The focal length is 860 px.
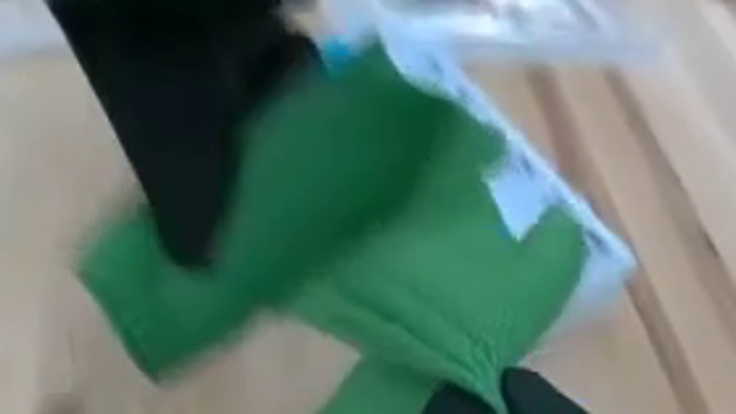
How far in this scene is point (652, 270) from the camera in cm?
40.1

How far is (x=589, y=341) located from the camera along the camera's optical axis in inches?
14.34

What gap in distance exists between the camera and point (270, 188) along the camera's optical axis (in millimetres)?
246

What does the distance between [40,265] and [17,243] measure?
0.62 inches

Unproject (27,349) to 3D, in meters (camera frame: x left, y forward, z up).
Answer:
(0.127, 0.324, -0.054)

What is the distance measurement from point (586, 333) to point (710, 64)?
261mm

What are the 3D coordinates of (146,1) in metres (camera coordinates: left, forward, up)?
(0.058, 0.232, 0.053)

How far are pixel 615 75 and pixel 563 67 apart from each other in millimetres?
33

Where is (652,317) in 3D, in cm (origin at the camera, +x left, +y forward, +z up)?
(-13.0, 38.0, -5.0)

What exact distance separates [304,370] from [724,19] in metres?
0.419

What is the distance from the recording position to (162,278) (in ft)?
0.827

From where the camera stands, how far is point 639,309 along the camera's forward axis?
38.1 centimetres

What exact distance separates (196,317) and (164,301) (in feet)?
0.033

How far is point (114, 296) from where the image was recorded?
254mm

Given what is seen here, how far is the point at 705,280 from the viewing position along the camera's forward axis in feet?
1.318

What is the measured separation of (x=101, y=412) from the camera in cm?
30.8

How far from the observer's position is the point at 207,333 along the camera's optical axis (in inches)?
10.12
